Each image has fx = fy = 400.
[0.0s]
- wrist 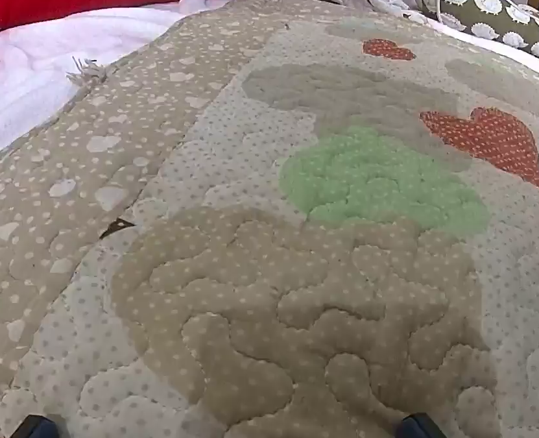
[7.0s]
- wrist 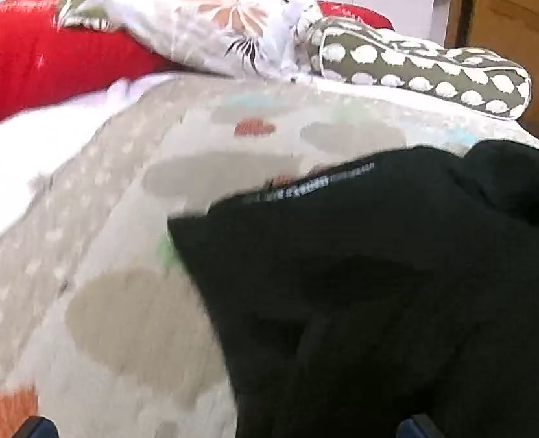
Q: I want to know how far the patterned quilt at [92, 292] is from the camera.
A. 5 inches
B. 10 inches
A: B
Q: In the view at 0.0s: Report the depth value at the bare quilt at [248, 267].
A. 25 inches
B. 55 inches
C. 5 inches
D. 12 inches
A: C
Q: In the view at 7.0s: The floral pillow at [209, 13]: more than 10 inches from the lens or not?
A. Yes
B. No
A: A
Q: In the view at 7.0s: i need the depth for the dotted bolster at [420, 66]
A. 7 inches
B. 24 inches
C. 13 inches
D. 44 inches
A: B
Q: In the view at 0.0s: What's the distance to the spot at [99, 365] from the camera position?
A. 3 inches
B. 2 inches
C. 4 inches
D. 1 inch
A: C
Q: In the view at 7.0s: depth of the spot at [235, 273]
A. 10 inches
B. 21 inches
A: A
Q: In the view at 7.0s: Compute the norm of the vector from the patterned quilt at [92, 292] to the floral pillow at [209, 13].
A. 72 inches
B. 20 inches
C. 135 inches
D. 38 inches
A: B
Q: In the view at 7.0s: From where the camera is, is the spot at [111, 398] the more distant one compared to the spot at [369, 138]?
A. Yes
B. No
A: B
